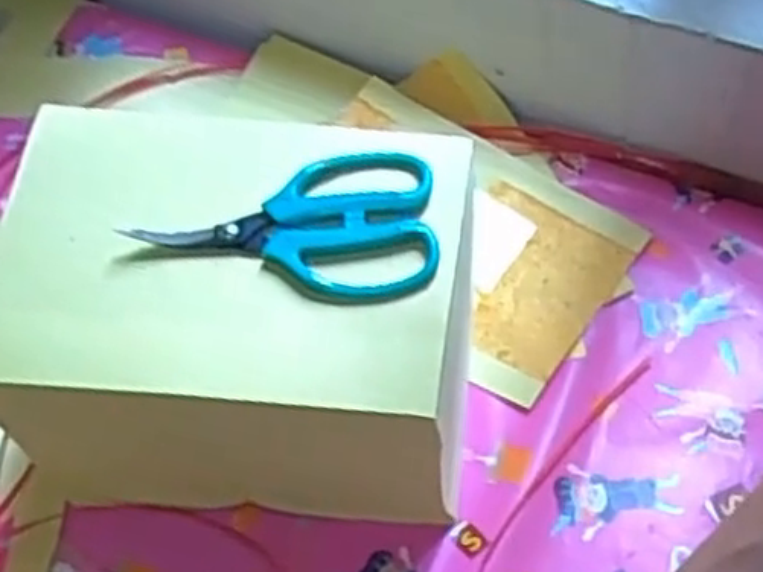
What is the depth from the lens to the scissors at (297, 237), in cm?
53.2
